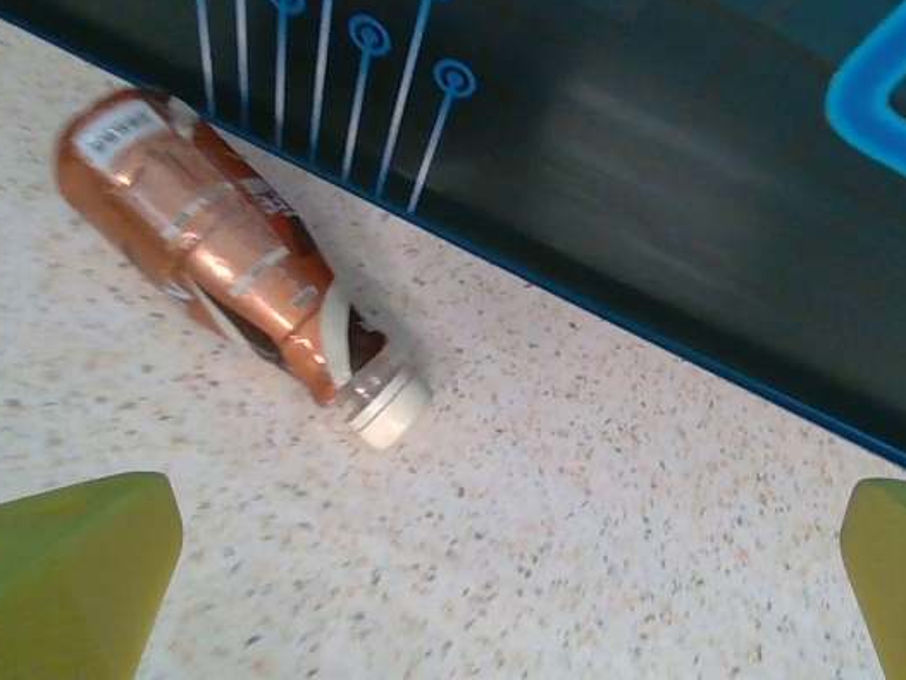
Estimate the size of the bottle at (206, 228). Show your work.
Real size ≈ 16.2 cm
Opposite edges: (84, 112), (411, 423)
Apparent size = √((411 - 84)² + (423 - 112)²) = 451 px
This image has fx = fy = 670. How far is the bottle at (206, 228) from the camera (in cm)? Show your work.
Depth = focal length · real size / apparent size = 670 · 16.2 / 451 = 24.1 cm
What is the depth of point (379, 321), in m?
0.299
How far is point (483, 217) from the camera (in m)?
0.325
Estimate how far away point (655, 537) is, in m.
0.289
